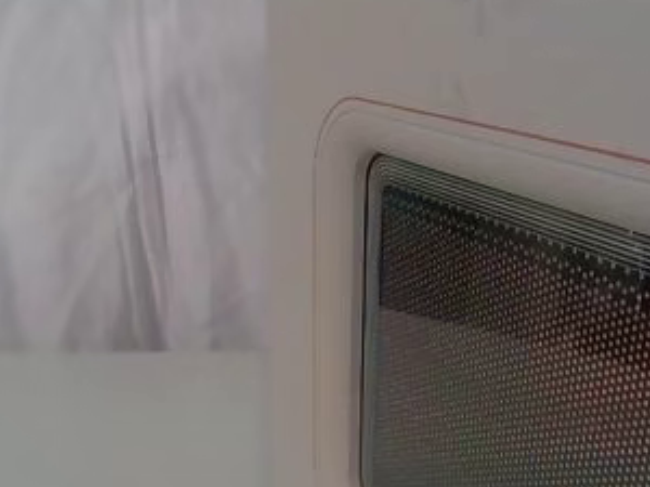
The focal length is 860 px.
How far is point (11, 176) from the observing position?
2.207 feet

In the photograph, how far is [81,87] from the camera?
65.9 centimetres

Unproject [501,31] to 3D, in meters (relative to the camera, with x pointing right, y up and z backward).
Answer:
(0.042, 0.050, -0.210)

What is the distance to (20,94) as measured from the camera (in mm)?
659

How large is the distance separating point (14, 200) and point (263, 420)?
0.284 meters

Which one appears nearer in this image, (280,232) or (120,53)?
(280,232)

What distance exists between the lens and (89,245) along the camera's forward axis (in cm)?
68.6

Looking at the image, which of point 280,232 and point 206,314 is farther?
point 206,314

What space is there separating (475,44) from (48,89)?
0.504m

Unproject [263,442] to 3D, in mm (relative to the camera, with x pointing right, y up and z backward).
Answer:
(-36, -117, -497)

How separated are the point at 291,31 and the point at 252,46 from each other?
14.46 inches

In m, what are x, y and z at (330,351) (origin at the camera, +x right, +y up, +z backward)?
(0.002, -0.039, -0.306)

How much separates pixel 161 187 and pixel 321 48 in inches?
16.27

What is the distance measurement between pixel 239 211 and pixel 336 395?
0.390m

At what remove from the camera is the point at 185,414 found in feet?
1.755

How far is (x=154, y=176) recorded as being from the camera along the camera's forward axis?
674 mm

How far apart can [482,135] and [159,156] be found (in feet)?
1.575

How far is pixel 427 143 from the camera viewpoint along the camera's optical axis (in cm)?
24.0

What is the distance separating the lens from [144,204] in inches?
26.73

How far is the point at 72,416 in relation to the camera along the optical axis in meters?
0.534
